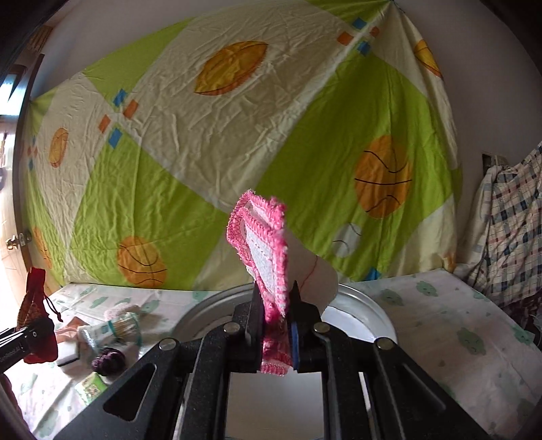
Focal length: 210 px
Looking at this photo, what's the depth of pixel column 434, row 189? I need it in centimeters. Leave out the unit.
33.2
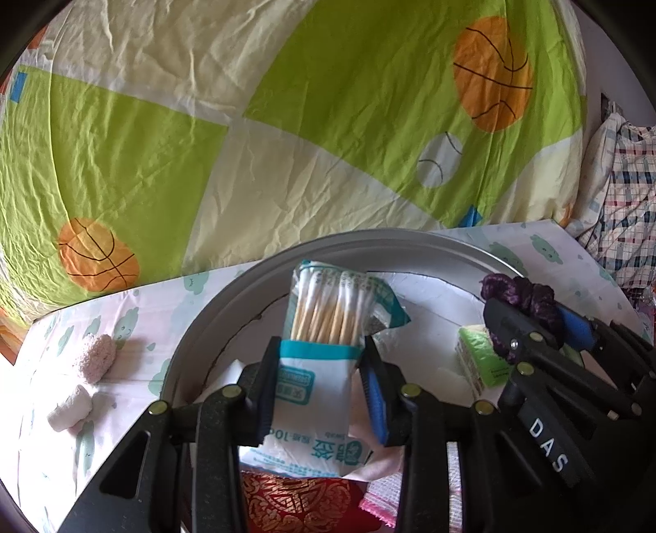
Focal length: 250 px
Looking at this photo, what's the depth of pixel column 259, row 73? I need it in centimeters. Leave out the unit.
15.3
